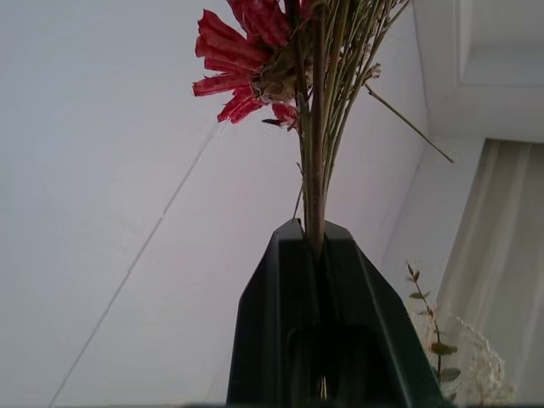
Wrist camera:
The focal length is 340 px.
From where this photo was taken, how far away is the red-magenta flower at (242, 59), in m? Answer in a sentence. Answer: The distance between the lens and the red-magenta flower at (242, 59) is 0.105 m.
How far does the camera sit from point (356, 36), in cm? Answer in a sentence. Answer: Point (356, 36) is at a depth of 9.1 cm.
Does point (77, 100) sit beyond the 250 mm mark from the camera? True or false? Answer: true
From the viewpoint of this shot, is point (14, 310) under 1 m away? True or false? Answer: true
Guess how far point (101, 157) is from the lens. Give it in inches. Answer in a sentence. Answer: Measured from the camera, point (101, 157) is 19.5 in away.
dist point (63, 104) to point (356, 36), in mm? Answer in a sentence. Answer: From point (63, 104) to point (356, 36) it is 458 mm.
